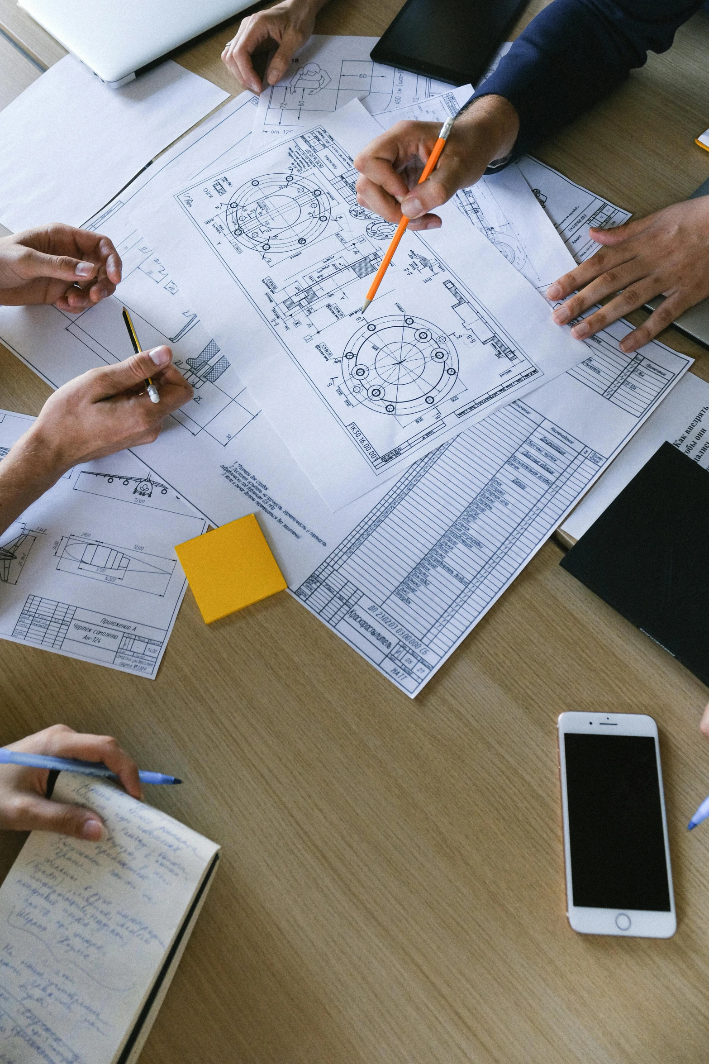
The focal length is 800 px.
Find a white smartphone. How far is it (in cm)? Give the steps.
Pixel: (616, 826)
Opposite edges: (603, 713), (626, 934)
Size in the image = √((626 − 603)² + (934 − 713)²) = 222 px
True size ≈ 16.0 cm
Distance from the camera = focal length × true size / size in the image = 800 × 16.0 / 222 = 57.7 cm
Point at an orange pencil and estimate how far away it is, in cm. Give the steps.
Pixel: (404, 219)
Opposite edges: (361, 311), (453, 115)
Size in the image = √((453 − 361)² + (311 − 115)²) = 217 px
True size ≈ 18.4 cm
Distance from the camera = focal length × true size / size in the image = 800 × 18.4 / 217 = 67.8 cm
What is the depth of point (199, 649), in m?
0.632
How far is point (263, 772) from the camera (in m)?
0.598
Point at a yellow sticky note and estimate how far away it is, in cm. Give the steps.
Pixel: (230, 568)
Opposite edges: (189, 584), (270, 552)
Size in the image = √((270 − 189)² + (584 − 552)²) = 87 px
True size ≈ 7.0 cm
Distance from the camera = focal length × true size / size in the image = 800 × 7.0 / 87 = 64.4 cm
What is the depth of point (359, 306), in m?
0.717
